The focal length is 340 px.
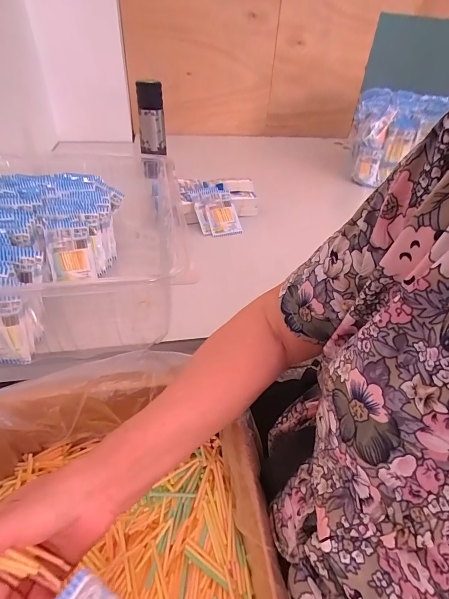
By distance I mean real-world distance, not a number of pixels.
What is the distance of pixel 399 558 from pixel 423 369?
112mm

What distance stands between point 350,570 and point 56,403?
309 millimetres

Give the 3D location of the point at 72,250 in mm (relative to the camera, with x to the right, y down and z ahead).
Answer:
(-239, -77, 539)

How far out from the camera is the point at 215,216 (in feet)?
2.354

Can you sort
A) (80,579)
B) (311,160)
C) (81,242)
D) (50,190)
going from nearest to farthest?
(80,579)
(81,242)
(50,190)
(311,160)

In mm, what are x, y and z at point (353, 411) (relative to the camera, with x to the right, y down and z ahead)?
(86, 75, 224)

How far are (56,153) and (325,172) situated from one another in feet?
3.775

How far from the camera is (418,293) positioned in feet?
0.638

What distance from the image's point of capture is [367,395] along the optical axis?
8.60 inches

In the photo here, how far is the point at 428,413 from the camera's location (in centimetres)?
18.5

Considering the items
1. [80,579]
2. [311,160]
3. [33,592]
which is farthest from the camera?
[311,160]

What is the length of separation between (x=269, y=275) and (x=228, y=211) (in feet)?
3.646

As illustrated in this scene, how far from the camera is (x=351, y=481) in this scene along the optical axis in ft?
0.768

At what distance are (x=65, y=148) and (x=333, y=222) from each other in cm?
129.0

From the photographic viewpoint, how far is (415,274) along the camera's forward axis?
207 millimetres

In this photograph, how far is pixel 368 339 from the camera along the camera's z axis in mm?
223

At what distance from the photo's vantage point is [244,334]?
0.327 metres

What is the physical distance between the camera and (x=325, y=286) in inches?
10.90

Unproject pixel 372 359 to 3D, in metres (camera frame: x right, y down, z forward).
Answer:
(0.096, 0.039, 0.217)

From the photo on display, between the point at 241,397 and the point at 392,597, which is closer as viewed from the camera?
the point at 392,597

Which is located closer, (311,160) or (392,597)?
(392,597)

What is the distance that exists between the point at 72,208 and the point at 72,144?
0.808 meters

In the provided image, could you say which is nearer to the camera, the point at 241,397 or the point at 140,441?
the point at 140,441
